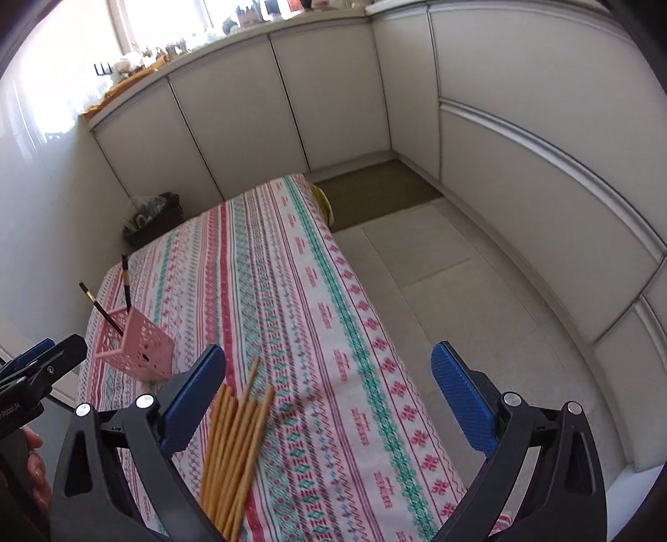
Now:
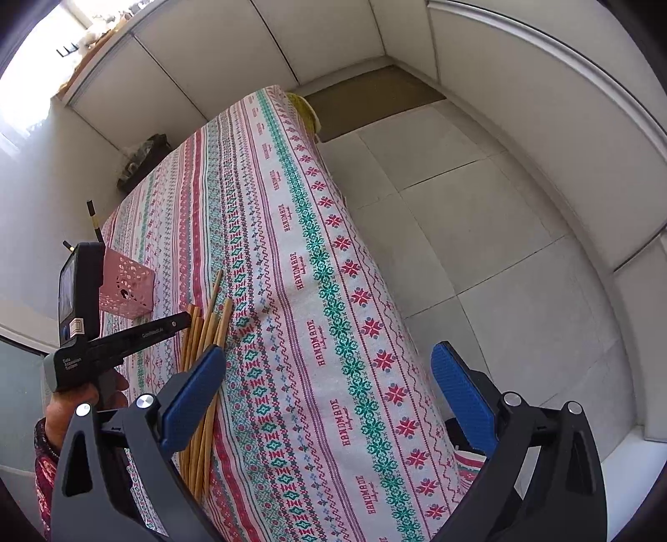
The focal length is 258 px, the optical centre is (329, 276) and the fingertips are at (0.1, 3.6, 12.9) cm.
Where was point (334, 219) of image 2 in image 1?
[371, 322]
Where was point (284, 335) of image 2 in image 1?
[329, 420]
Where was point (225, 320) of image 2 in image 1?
[267, 405]
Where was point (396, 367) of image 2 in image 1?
[429, 442]
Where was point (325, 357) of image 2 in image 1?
[369, 438]
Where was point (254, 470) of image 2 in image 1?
[292, 537]
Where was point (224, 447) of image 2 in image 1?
[257, 517]
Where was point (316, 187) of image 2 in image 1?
[352, 291]
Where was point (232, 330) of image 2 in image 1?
[274, 414]
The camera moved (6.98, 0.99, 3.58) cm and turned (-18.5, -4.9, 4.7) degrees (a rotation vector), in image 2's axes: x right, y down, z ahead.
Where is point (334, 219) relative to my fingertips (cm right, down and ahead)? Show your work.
Match in image 1: (371, 322)
Lens distortion: small
Without the rotation = (371, 322) rotated by (18.5, 4.9, -4.7) degrees = (394, 233)
Parallax in x = 394 - 334 = 60 px
Pixels from centre = 394 - 329 = 65 px
Depth = (focal length * move right - pixels from centre * move ahead) / parallax = (258 * 6.98 - 65 * 3.58) / 60 = (1800.84 - 232.7) / 60 = 1568.14 / 60 = 26.1 cm
Right of the camera = (x - centre x) * depth / focal length = (334 - 329) * 26.1 / 258 = 0.5 cm
Down from the camera = (y - centre y) * depth / focal length = (219 - 276) * 26.1 / 258 = -5.8 cm
Offset = (right, down, depth) - fingertips = (0.5, -5.8, 26.1) - (0.1, 3.6, 12.9) = (0.4, -9.4, 13.2) cm
If I closed now, would that point be between the fingertips? no
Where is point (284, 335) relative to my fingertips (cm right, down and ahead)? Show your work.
Match in image 1: (329, 420)
Lens distortion: large, but it mostly cancels out here
Without the rotation = (329, 420) rotated by (18.5, 4.9, -4.7) degrees = (357, 324)
Parallax in x = 357 - 284 = 73 px
Pixels from centre = 357 - 329 = 28 px
Depth = (focal length * move right - pixels from centre * move ahead) / parallax = (258 * 6.98 - 28 * 3.58) / 73 = (1800.84 - 100.24) / 73 = 1700.6 / 73 = 23.3 cm
Right of the camera ≈ -4.1 cm
Down from the camera ≈ 5.5 cm
Offset = (right, down, depth) - fingertips = (-4.1, 5.5, 23.3) - (0.1, 3.6, 12.9) = (-4.2, 1.9, 10.4) cm
If I closed now, would that point be between the fingertips? no
